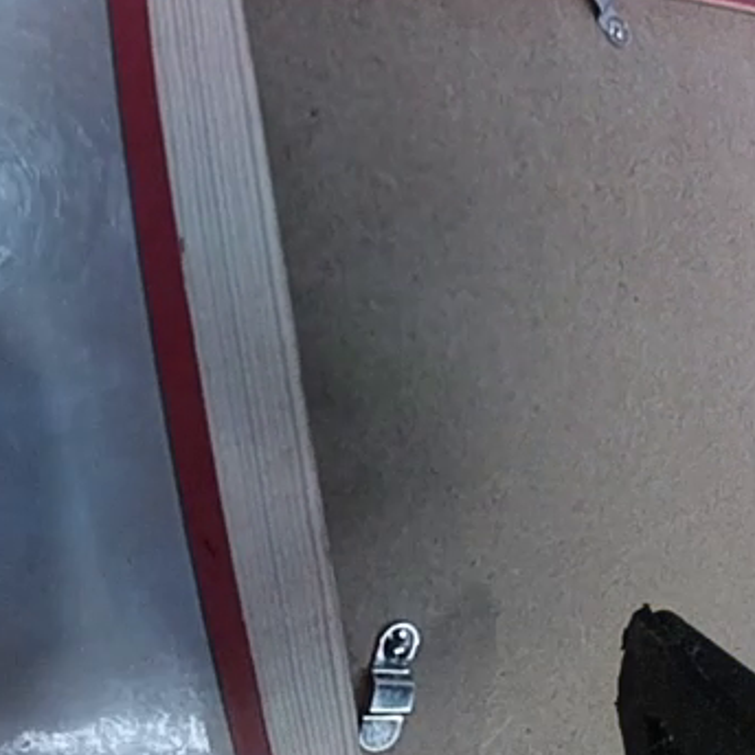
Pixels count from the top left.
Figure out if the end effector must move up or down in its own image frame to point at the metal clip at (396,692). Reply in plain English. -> From the wrist cam's viewpoint, getting the tool on the metal clip at (396,692) means going down.
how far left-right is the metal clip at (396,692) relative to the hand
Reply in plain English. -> The side offset from the fingertips to the metal clip at (396,692) works out to 1.8 cm to the right.
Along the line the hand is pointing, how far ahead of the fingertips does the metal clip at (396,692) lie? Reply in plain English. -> Counting only the direction the gripper points, the metal clip at (396,692) is ahead of the jaw tips by 1.7 cm.
